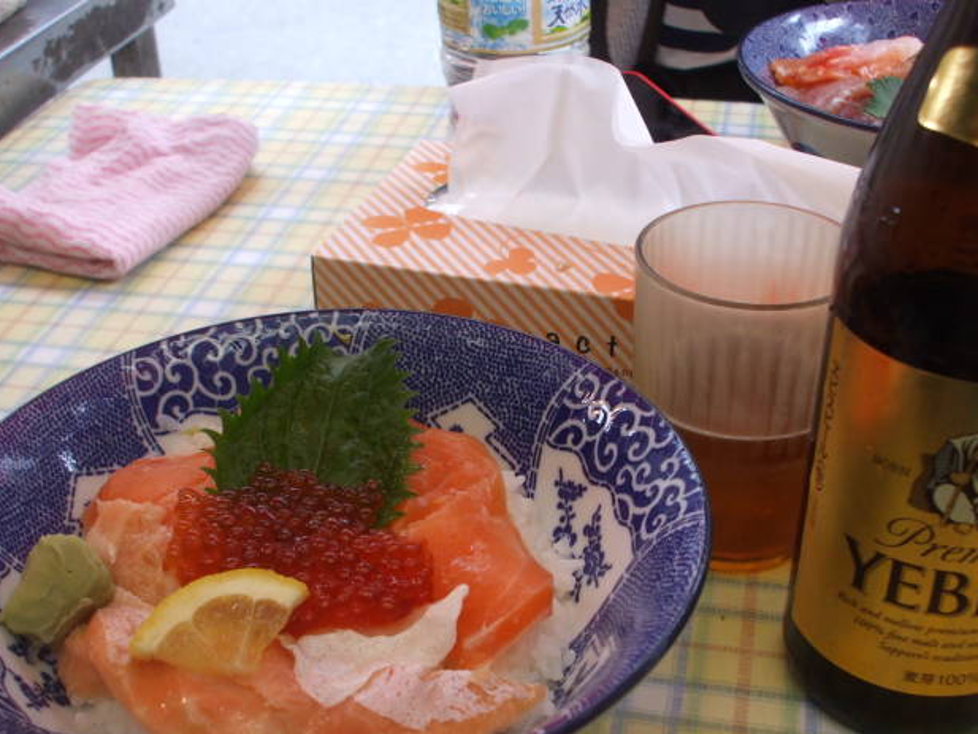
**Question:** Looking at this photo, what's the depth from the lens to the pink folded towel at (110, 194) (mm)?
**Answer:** 753 millimeters

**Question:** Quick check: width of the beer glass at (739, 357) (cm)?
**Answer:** 6 centimeters

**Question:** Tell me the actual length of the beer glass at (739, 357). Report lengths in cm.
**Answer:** 11 centimeters

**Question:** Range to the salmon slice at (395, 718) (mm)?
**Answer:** 451 millimeters

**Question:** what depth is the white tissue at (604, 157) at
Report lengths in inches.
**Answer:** 25 inches

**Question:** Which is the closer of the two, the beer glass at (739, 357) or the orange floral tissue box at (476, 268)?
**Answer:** the beer glass

